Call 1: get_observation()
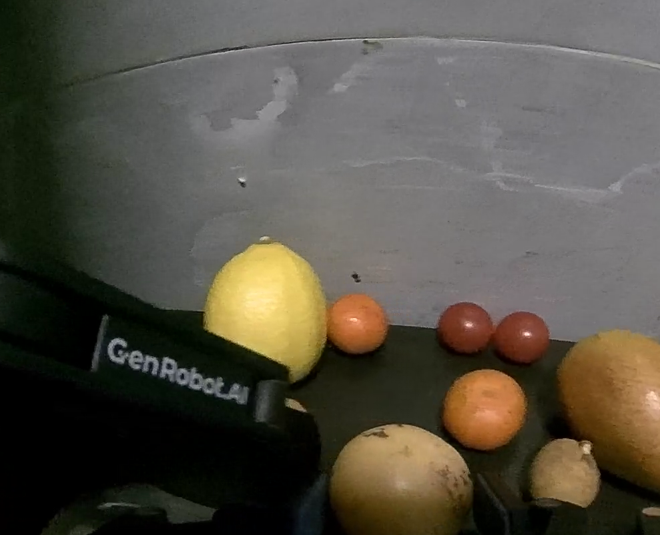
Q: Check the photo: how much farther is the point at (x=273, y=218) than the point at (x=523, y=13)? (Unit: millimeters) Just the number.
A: 74
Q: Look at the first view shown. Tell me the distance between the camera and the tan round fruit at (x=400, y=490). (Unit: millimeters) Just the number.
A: 125
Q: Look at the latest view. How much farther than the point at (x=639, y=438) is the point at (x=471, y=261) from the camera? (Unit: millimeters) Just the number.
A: 59
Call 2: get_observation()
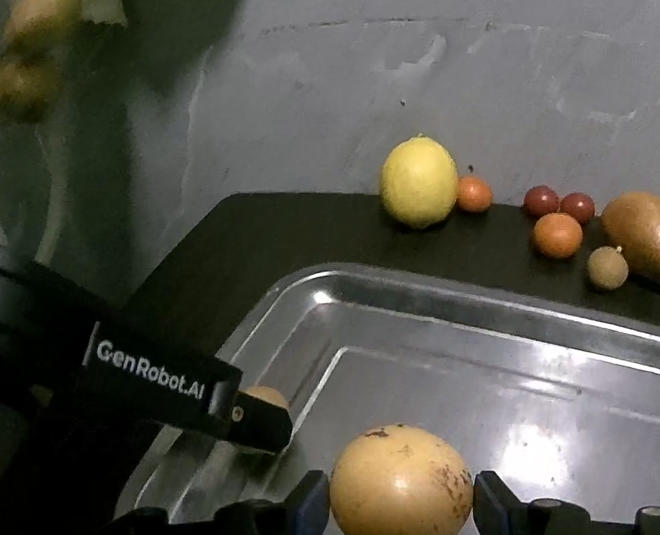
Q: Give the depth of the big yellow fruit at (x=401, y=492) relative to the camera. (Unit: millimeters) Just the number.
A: 121
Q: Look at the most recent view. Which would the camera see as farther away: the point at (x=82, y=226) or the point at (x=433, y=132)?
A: point at (x=82, y=226)
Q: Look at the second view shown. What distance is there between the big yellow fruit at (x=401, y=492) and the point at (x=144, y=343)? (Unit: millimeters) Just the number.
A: 78
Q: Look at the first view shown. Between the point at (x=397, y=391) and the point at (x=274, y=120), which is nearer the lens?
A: point at (x=274, y=120)
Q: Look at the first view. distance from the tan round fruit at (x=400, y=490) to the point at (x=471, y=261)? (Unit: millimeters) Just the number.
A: 110
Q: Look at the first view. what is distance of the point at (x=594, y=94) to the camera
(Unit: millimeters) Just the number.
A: 152
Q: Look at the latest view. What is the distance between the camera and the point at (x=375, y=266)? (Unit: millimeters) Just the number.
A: 287
